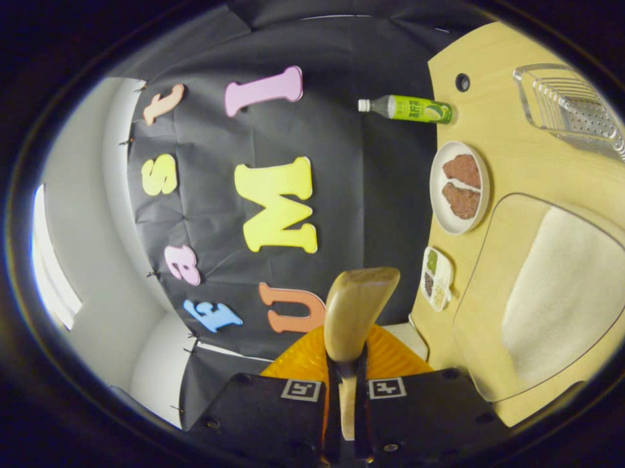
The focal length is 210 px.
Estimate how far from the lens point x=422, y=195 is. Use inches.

It's about 22.4 inches away.

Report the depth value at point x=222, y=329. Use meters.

Its depth is about 1.003 meters.

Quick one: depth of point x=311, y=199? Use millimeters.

Depth: 659 millimeters.

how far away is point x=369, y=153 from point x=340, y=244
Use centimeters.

About 34.5 centimeters apart.

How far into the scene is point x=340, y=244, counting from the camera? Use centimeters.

About 69.1 centimeters from the camera.

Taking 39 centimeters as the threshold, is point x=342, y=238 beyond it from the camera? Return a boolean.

True

